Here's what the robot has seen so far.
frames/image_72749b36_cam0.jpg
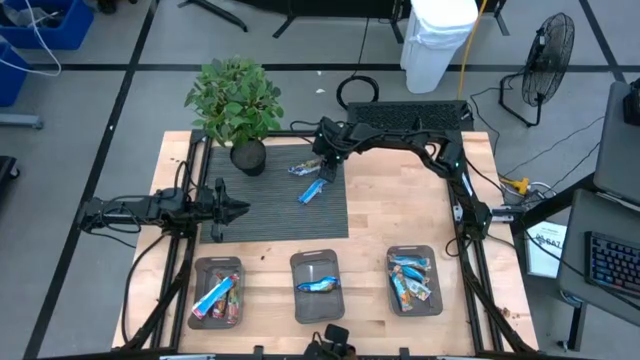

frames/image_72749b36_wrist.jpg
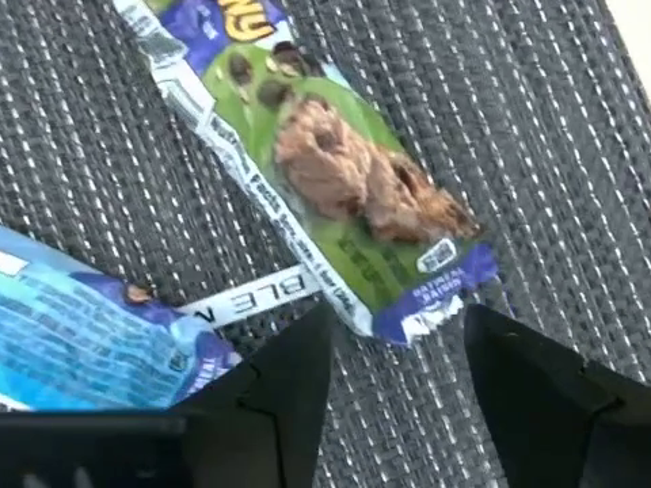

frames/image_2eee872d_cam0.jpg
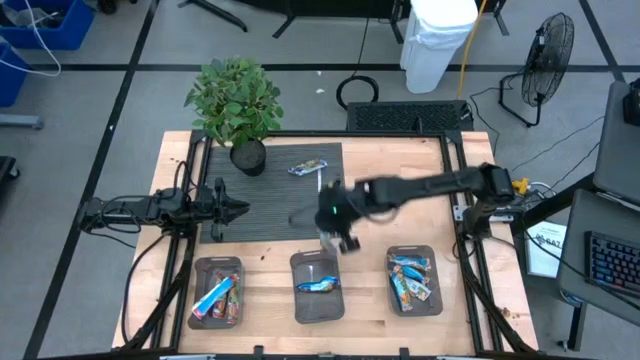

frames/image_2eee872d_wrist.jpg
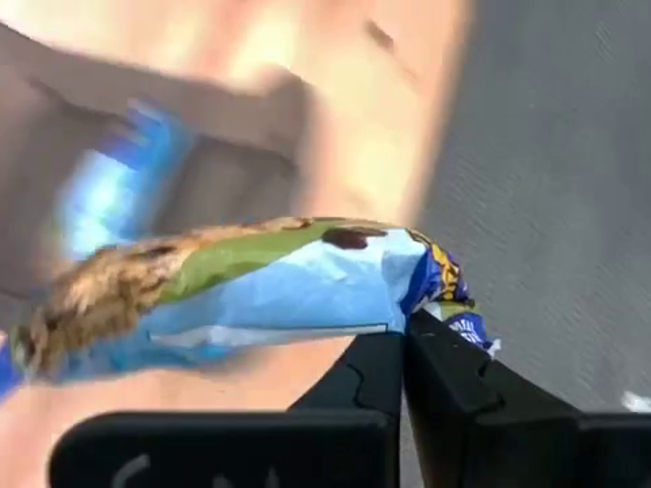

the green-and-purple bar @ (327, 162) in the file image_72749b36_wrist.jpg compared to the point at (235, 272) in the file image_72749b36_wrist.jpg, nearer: the green-and-purple bar @ (327, 162) in the file image_72749b36_wrist.jpg
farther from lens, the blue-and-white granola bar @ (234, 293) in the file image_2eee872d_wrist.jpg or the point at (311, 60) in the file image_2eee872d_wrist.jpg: the point at (311, 60) in the file image_2eee872d_wrist.jpg
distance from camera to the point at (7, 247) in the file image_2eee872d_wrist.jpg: 24.7 centimeters
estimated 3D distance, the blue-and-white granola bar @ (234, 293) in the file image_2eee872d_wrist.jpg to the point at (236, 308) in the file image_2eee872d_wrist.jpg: 0.3 centimeters
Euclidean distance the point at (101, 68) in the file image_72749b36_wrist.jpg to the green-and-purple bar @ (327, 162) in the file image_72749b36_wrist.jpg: 9.0 centimeters
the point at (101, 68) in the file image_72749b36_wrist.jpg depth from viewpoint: 15.0 centimeters
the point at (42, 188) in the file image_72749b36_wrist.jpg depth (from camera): 14.9 centimeters
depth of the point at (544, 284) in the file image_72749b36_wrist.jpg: 13.2 centimeters
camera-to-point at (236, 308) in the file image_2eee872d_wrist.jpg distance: 9.1 centimeters
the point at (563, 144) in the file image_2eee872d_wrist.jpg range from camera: 29.2 centimeters
